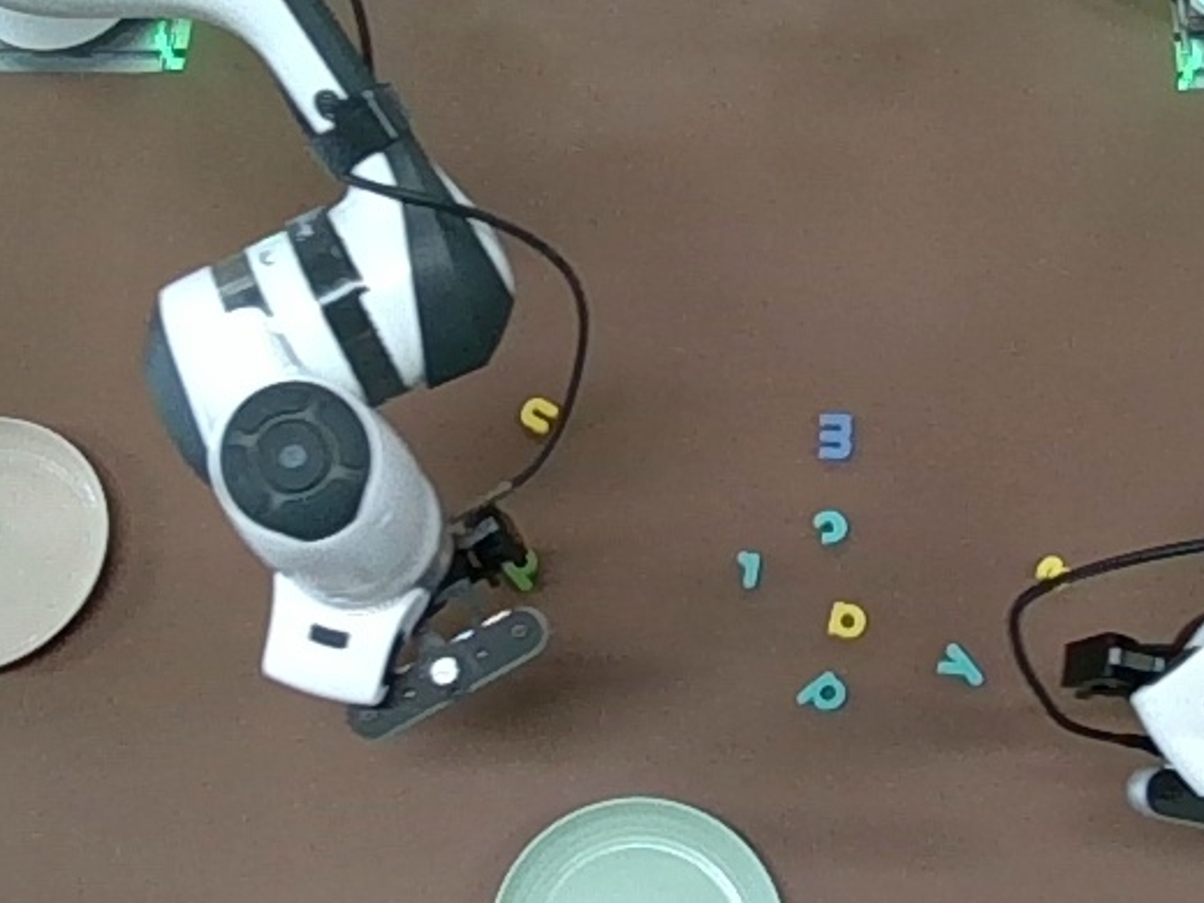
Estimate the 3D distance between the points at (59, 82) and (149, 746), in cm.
58.2
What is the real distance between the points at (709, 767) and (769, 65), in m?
0.593
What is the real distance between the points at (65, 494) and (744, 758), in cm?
54.4
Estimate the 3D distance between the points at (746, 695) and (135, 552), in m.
0.465
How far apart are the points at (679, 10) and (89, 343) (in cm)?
55.7
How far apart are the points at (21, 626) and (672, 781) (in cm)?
48.7
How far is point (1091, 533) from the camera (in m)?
1.130
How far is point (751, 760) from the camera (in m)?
1.075
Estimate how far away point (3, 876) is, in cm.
104.6
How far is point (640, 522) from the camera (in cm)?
113.7
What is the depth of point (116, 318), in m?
1.189
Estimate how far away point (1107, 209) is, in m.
1.221
